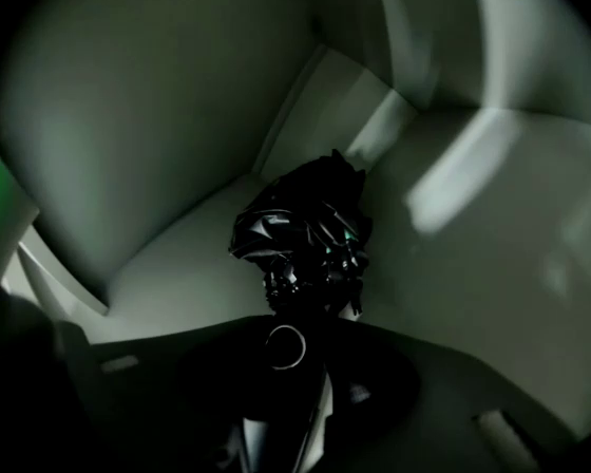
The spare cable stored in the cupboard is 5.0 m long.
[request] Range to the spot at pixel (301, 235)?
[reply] The depth of the spot at pixel (301, 235) is 10.0 centimetres.
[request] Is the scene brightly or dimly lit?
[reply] The scene is dimly lit.
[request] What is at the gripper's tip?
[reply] a shiny, crumpled black object
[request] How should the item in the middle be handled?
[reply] Grip it gently but securely, as its shape looks loose and uneven.
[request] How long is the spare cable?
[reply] 5.0 m
